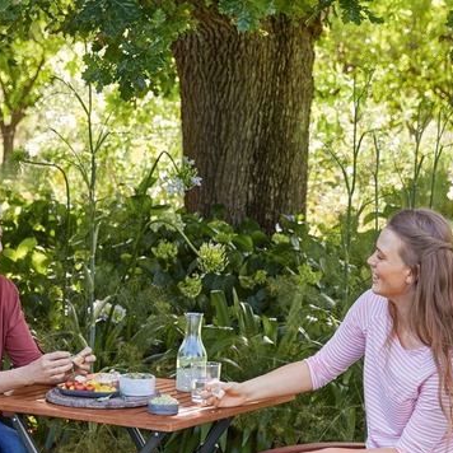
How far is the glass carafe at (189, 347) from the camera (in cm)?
384.0
